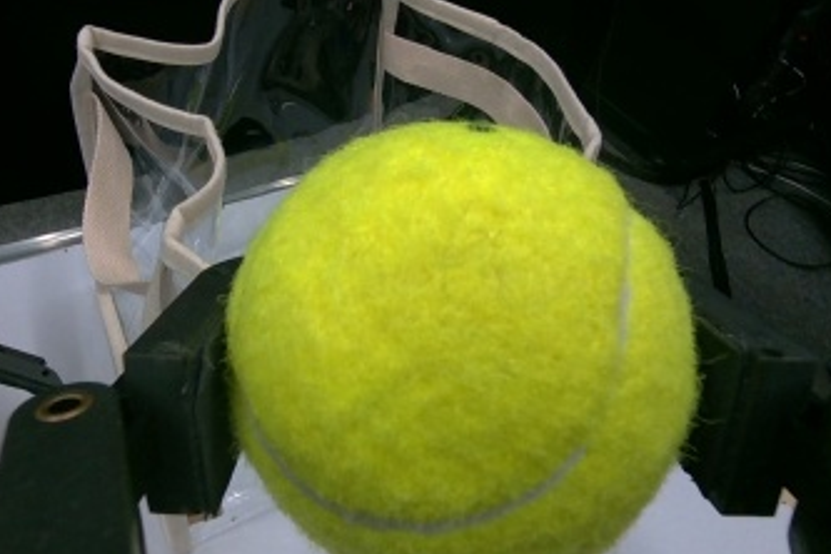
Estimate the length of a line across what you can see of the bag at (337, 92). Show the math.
True size ~ 23.7 cm
Edges: (85, 206), (495, 22)
Size in pixels = sqrt((495 - 85)**2 + (206 - 22)**2) = 449 px
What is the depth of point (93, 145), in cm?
30.4
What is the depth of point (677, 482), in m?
0.346
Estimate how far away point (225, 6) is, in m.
0.309
